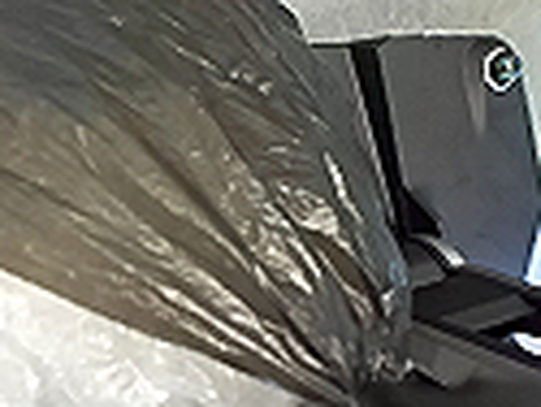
the point at x=482, y=279 or the point at x=300, y=231 farther away:
The point at x=482, y=279
closer one (the point at x=357, y=93, the point at x=235, y=352):
The point at x=235, y=352
shallower of the point at x=430, y=166 and the point at x=322, y=231:
The point at x=322, y=231
